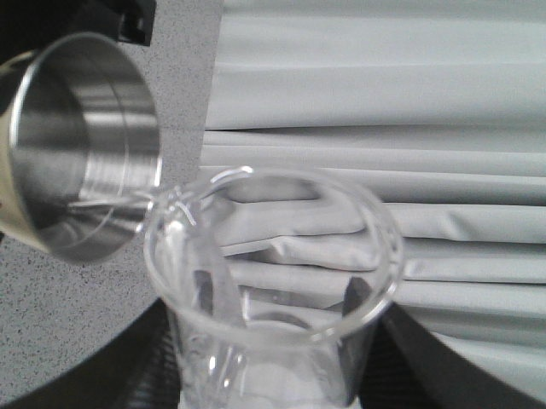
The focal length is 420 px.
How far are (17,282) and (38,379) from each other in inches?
3.43

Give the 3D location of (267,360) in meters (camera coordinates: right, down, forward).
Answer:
(-0.002, 0.030, 0.076)

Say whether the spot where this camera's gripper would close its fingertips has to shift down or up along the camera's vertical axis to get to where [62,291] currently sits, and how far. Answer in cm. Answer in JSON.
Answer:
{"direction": "down", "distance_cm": 4.9}

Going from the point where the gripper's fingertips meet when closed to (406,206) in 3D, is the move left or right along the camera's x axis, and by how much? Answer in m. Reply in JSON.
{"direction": "right", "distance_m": 0.161}

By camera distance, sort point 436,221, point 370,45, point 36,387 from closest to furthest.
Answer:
point 36,387, point 436,221, point 370,45

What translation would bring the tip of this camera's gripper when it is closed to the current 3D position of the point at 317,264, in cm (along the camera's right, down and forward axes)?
(1.2, -1.1, 0.9)

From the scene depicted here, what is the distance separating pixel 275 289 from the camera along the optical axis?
113 mm

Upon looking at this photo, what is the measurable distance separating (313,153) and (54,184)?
1.580 ft

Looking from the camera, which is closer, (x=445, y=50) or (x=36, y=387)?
(x=36, y=387)

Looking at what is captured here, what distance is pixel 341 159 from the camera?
0.553 metres

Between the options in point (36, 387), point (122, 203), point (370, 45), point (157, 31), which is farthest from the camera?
point (370, 45)

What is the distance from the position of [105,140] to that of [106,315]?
0.361m

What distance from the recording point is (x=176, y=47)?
0.511 m

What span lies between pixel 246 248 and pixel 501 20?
2.115ft

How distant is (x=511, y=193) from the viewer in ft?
1.643

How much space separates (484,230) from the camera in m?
0.509

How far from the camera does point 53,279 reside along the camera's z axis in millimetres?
340

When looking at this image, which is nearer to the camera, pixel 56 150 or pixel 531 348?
pixel 56 150

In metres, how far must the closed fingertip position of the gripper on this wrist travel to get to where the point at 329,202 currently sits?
0.038

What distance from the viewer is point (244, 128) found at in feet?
2.026

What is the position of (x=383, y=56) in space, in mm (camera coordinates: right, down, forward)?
(155, -202, 609)

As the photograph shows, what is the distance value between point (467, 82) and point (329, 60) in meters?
0.192

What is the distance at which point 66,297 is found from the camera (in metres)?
0.357

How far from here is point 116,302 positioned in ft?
1.413

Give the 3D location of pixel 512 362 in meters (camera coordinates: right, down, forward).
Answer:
(0.262, 0.185, 0.467)

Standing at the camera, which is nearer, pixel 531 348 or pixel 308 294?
pixel 308 294

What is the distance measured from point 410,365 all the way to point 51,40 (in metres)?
0.107
